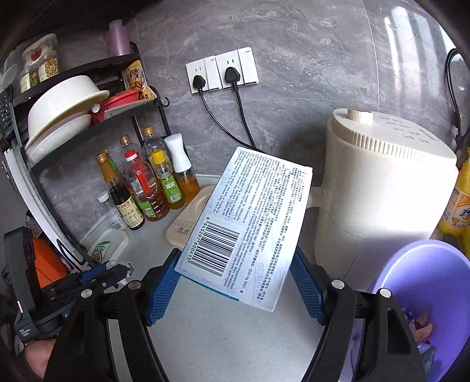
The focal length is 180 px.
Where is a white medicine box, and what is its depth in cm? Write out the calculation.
Location: (250, 223)
Edge pixels: (203, 208), (297, 242)
Span in pixels = sqrt((297 - 203)**2 + (242 - 208)**2) = 100 px
Actual span ~ 6.5 cm
Depth = focal length * actual span / span in pixels = 180 * 6.5 / 100 = 11.7 cm
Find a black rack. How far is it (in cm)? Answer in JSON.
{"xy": [90, 132], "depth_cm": 27.2}
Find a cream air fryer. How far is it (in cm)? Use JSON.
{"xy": [382, 188], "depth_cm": 13.8}
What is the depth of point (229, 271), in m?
0.100
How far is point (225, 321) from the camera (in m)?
0.257
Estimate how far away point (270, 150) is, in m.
0.428
